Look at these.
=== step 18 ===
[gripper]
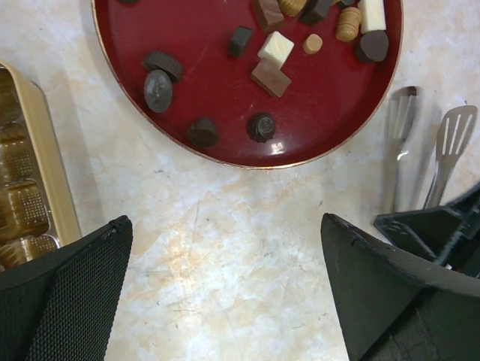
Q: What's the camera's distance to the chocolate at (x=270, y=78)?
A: 31.0 centimeters.
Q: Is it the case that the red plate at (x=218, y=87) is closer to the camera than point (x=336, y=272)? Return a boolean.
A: False
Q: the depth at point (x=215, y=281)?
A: 32.4 centimeters.
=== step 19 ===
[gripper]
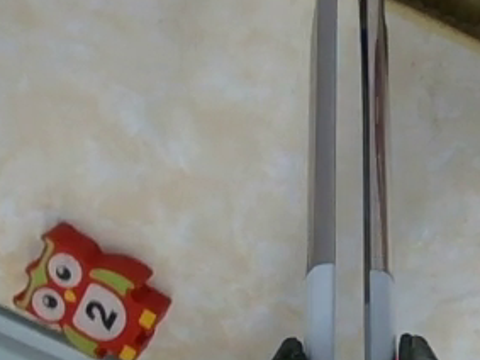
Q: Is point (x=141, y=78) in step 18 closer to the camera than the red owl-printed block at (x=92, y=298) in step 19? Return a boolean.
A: True
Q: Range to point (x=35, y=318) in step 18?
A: 7.1 centimeters.
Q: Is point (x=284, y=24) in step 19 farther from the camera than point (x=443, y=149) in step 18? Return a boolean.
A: False
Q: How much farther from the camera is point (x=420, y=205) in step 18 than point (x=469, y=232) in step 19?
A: 5.0 centimeters.
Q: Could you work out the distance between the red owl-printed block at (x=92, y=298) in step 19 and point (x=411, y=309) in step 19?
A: 15.9 centimeters.
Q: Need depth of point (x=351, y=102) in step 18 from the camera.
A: 35.2 centimeters.
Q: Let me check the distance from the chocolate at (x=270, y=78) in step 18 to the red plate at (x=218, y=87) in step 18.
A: 5.1 centimeters.
